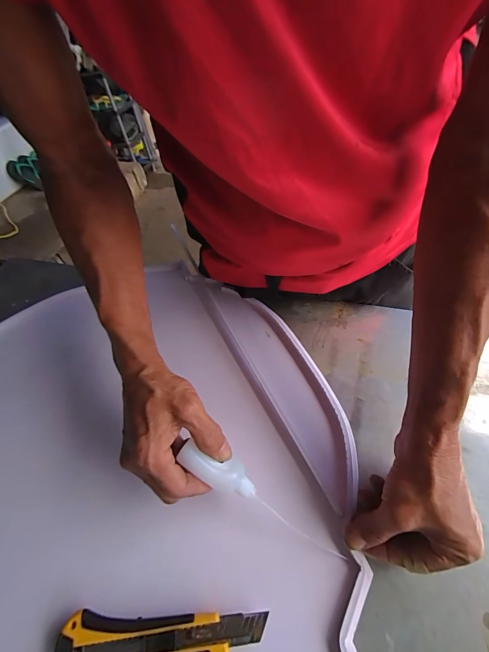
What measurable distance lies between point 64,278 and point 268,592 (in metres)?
0.583

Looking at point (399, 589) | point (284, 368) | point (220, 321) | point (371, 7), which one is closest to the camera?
point (371, 7)

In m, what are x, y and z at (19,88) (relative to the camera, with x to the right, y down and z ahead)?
(-0.164, -0.174, 0.236)

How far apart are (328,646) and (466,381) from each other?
23.9cm

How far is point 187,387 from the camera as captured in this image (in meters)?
0.293

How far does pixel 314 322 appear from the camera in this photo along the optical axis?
45.4cm

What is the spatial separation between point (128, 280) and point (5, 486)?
306 millimetres

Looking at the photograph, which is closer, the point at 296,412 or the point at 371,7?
the point at 371,7

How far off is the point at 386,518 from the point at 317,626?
108 millimetres

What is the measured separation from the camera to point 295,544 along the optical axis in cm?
29.8

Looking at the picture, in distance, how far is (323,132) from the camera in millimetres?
215

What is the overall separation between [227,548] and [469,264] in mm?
325

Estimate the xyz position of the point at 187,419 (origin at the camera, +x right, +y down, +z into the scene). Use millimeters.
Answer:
(-47, 79, 277)

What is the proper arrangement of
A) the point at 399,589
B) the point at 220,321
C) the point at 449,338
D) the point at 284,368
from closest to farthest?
the point at 449,338, the point at 399,589, the point at 284,368, the point at 220,321

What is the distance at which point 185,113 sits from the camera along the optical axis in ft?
0.662

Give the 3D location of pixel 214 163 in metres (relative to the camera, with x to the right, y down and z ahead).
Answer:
(-0.022, -0.123, 0.237)

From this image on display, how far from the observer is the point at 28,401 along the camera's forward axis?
0.453 metres

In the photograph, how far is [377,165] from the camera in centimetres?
25.4

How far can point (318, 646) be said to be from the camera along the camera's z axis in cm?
26.0

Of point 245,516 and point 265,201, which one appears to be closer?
point 265,201

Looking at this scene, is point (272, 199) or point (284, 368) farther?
point (284, 368)

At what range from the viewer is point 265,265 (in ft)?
1.153

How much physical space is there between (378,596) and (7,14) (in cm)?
50.4
